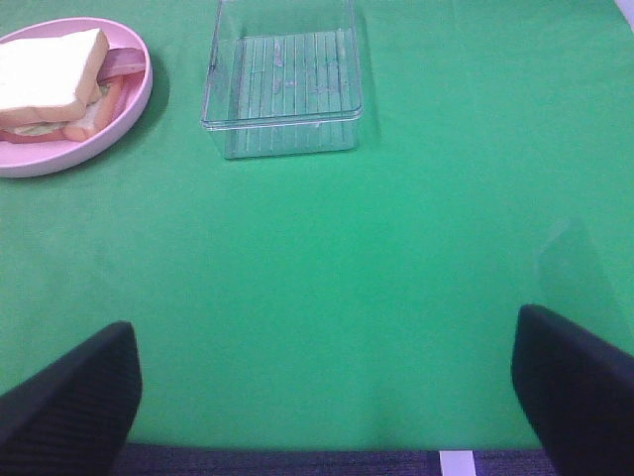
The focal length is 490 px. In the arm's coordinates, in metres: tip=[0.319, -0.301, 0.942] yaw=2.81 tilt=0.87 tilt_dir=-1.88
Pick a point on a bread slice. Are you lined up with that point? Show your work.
Bread slice: pixel (47, 73)
Where the gripper would land if lowered straight down: (320, 438)
Gap right in the image ≈ -0.244 m
Gap up in the image ≈ 0.305 m
Image right, in the arm's axes = (cos(yaw), sin(yaw)) = (cos(2.81), sin(2.81)) = (-0.946, 0.326)
Image up, in the arm's axes = (-sin(yaw), cos(yaw)) = (-0.326, -0.946)
Move = gap right · image right + gap up · image up = -0.244 · (-0.946, 0.326) + 0.305 · (-0.326, -0.946) = (0.131, -0.368) m
Goal = tip + move = (0.319, -0.301) + (0.131, -0.368) = (0.450, -0.669) m
Distance to move = √(0.131² + (-0.368)²) = 0.391 m
Lined up (within 0.02 m)? 0.391 ≥ 0.02, so no
